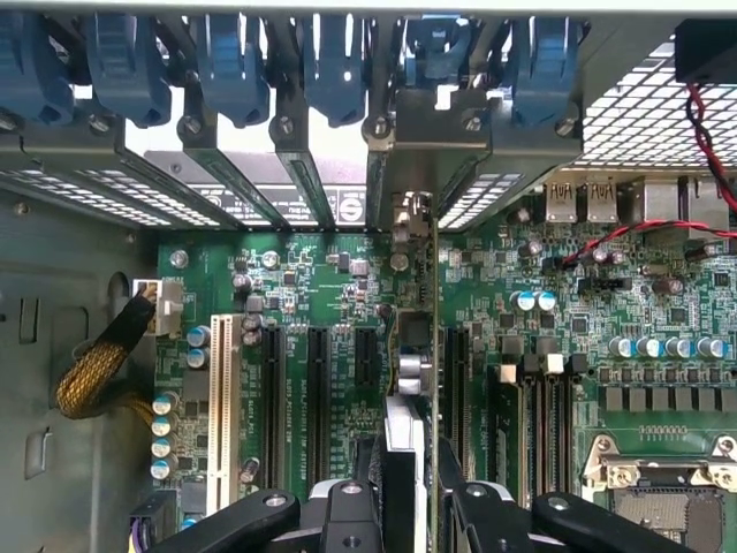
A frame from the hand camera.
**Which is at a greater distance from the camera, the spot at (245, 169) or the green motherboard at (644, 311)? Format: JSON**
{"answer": "green motherboard at (644, 311)"}

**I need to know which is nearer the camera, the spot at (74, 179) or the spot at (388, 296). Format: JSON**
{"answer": "spot at (74, 179)"}

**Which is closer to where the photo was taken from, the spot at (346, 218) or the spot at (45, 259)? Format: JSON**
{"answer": "spot at (45, 259)"}

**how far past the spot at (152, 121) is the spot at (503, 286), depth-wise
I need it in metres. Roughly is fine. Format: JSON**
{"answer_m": 0.11}

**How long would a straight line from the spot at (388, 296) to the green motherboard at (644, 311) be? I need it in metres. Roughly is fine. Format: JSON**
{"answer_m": 0.12}

